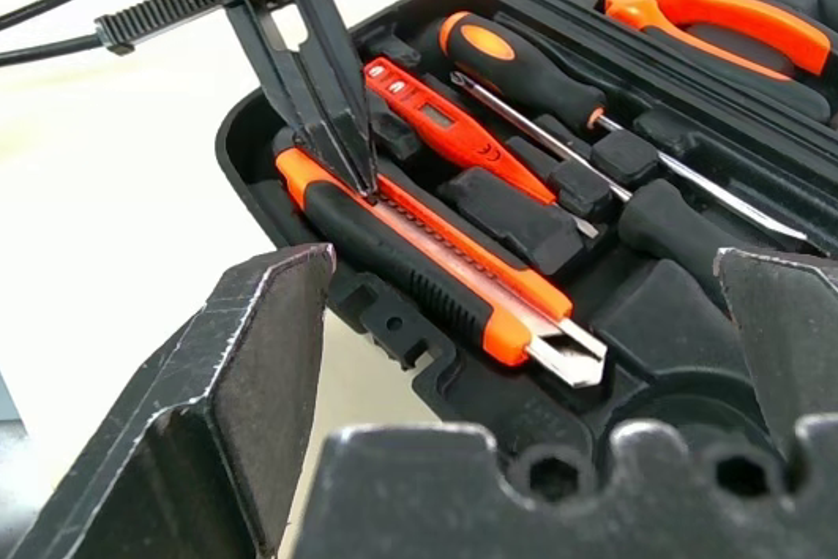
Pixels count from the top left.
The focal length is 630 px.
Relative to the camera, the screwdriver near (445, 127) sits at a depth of 23.5 centimeters.
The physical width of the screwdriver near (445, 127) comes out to 1.9 centimeters.
